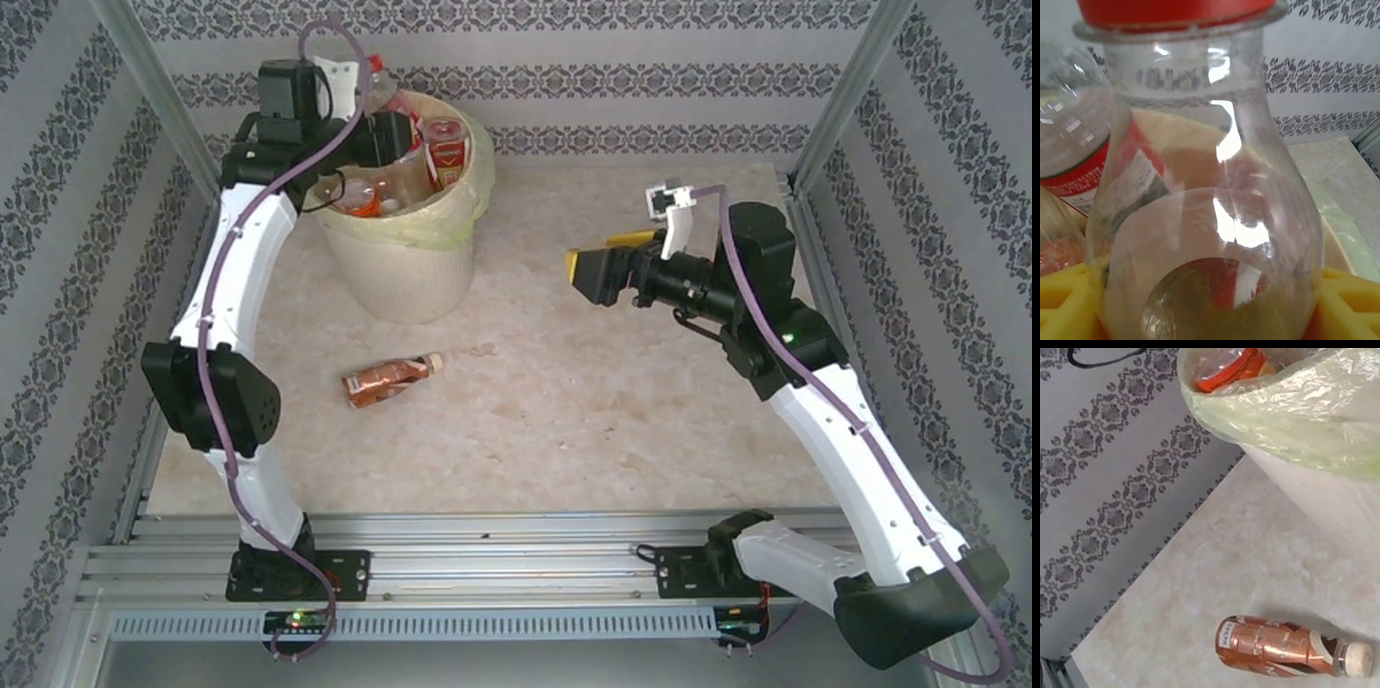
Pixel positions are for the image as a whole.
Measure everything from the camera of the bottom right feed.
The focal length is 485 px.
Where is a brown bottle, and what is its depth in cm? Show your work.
Location: (1286, 646)
Opposite edges: (1215, 639), (1373, 664)
Span in the image = √((1373 − 1215)² + (664 − 639)²) = 160 px
Actual span ≈ 16.8 cm
Depth = focal length × actual span / span in the image = 485 × 16.8 / 160 = 50.9 cm
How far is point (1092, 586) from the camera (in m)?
0.817
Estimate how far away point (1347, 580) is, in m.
0.560
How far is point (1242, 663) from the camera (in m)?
0.505
